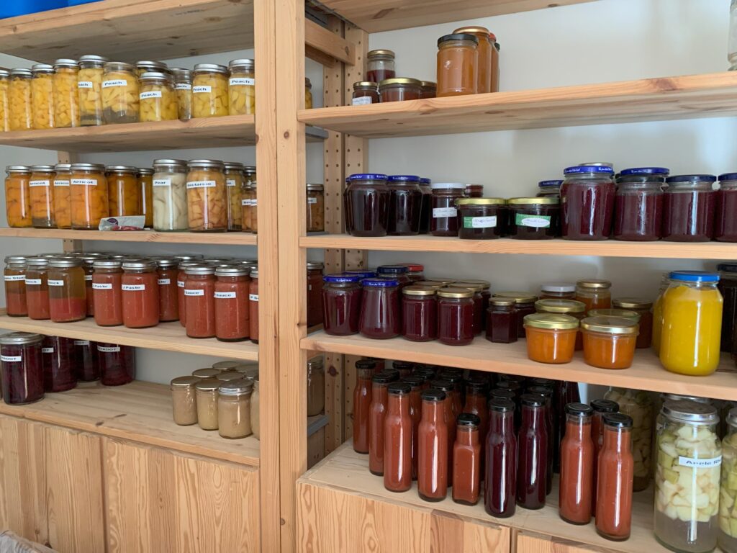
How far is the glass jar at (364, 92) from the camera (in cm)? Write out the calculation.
Endpoints: (352, 93), (379, 93)
True span ≈ 7.4 cm
Apparent span = 379 − 352 = 27 px
Focal length ≈ 560 px
Depth = focal length × true span / apparent span = 560 × 7.4 / 27 = 153.5 cm
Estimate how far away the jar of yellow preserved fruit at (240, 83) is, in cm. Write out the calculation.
Endpoints: (241, 58), (241, 115)
True span ≈ 15.9 cm
Apparent span = 115 − 58 = 57 px
Depth = focal length × true span / apparent span = 560 × 15.9 / 57 = 156.2 cm
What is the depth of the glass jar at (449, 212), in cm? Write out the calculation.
Endpoints: (448, 182), (445, 236)
True span ≈ 13.9 cm
Apparent span = √((448 − 445)² + (236 − 182)²) = 54 px
Depth = focal length × true span / apparent span = 560 × 13.9 / 54 = 144.1 cm
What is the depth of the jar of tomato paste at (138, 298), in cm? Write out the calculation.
Endpoints: (139, 259), (142, 328)
True span ≈ 22.6 cm
Apparent span = √((142 − 139)² + (328 − 259)²) = 69 px
Depth = focal length × true span / apparent span = 560 × 22.6 / 69 = 183.4 cm
